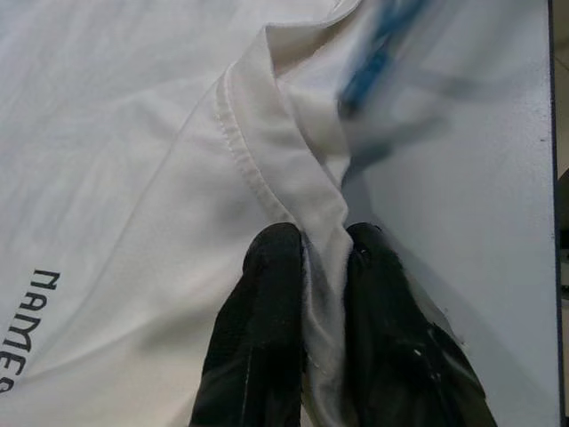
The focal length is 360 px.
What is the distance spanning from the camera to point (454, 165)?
10.9 centimetres

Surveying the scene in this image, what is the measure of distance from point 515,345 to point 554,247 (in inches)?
1.07

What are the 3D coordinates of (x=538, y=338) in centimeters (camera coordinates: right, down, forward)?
(6.0, 2.9, 8.7)

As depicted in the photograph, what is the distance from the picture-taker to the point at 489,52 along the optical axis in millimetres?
119

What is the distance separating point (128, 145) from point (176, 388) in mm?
114

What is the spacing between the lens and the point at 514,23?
0.12 m

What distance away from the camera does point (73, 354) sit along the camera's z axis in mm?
135

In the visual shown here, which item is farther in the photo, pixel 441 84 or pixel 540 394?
pixel 441 84

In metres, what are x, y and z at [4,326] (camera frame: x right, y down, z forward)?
(-0.127, 0.048, 0.161)

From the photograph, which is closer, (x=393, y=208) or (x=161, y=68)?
(x=393, y=208)

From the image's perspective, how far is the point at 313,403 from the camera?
0.07 meters

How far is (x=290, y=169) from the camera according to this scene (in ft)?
0.34

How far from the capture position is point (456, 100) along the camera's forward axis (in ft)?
0.38

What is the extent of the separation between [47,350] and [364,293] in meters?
0.14

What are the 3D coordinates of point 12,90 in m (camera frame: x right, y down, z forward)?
(-0.187, -0.086, 0.242)

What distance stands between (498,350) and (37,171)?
8.87 inches

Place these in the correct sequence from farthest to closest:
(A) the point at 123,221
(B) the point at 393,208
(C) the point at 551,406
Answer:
(A) the point at 123,221, (B) the point at 393,208, (C) the point at 551,406

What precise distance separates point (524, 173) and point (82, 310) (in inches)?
6.34

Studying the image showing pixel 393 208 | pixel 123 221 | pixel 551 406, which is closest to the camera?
pixel 551 406

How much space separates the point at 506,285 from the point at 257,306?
0.07m

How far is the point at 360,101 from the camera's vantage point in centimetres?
12.1

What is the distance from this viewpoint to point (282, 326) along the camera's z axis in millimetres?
61

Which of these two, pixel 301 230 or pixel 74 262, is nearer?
pixel 301 230
